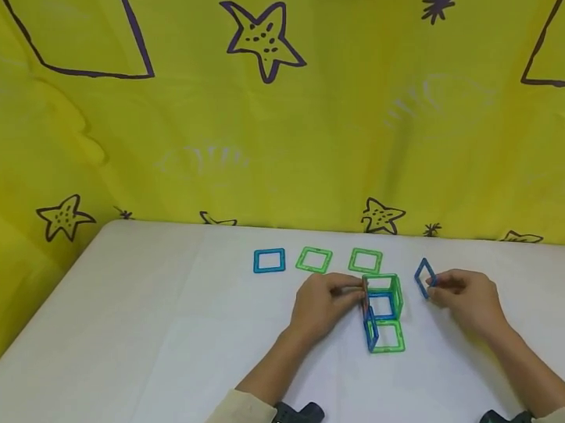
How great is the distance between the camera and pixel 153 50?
1.595ft

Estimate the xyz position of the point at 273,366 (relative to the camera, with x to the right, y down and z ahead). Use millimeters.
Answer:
(-11, 220, 475)

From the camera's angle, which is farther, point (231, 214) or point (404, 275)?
point (231, 214)

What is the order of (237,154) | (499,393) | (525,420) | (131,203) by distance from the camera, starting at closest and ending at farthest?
1. (525,420)
2. (499,393)
3. (237,154)
4. (131,203)

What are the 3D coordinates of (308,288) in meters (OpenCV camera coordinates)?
(0.038, 0.127, 0.546)

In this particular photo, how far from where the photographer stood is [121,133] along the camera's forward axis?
0.60 m

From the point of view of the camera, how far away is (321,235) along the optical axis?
0.71 meters

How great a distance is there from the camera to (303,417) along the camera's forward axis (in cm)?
43.5

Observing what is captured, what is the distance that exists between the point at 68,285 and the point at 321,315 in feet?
1.41

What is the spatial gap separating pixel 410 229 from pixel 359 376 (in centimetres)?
30.9

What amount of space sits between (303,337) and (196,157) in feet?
1.13

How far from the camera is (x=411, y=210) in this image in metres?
0.63

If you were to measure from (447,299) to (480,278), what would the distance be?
58 mm

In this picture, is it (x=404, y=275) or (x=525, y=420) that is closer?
(x=525, y=420)

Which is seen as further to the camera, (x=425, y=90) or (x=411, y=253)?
(x=411, y=253)

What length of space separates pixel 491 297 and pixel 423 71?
0.35 meters

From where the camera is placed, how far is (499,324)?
1.439ft

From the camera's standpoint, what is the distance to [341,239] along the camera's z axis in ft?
2.28

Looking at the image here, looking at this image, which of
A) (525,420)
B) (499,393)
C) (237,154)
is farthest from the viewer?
(237,154)

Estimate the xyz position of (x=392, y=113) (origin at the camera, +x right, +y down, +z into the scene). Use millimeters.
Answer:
(149, -150, 491)

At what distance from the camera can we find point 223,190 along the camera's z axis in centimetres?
67.7

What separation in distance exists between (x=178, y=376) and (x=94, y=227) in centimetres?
40.4

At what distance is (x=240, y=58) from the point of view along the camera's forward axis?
1.599ft
